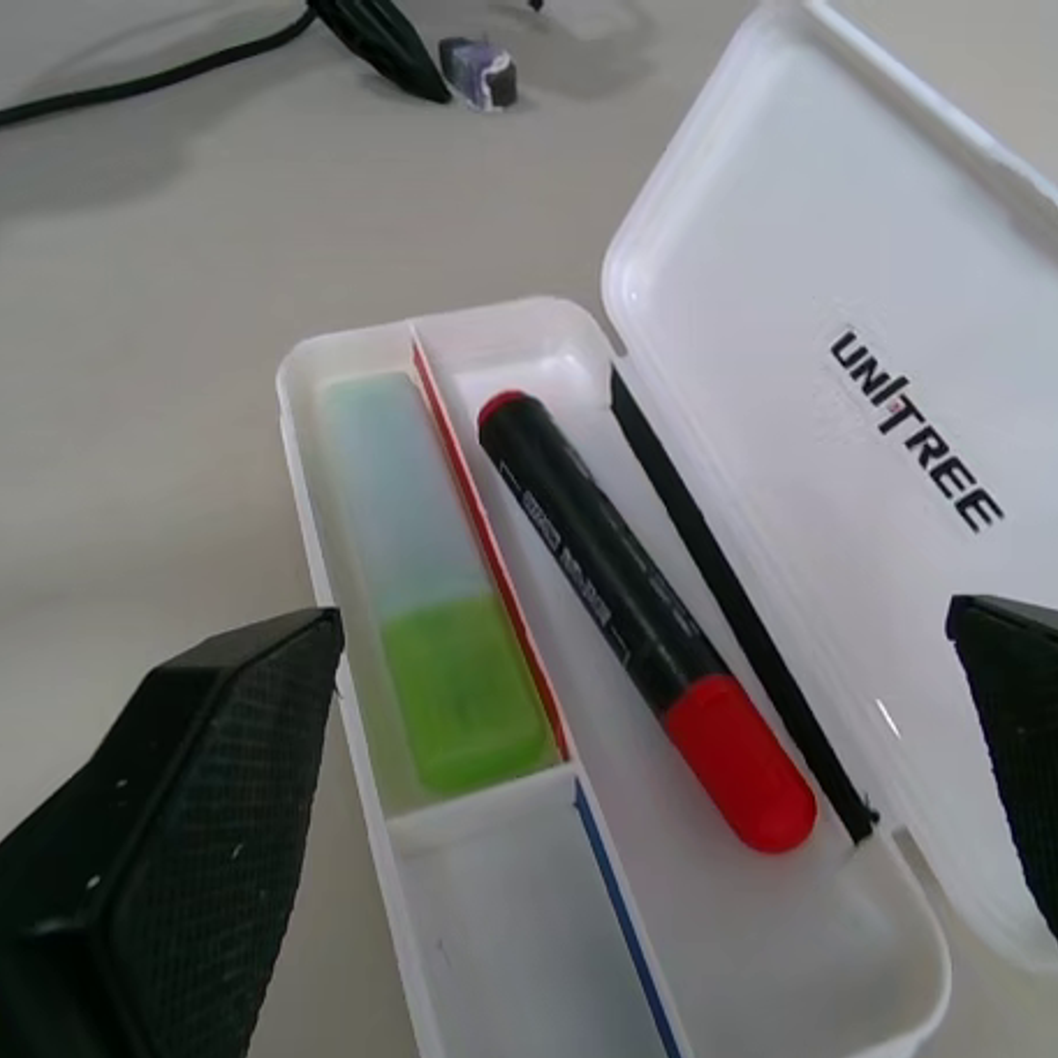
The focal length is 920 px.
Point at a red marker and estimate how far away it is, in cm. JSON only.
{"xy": [700, 704], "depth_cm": 18.1}
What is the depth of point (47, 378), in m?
0.25
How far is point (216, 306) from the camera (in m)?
0.27
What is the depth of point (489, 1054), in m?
0.15
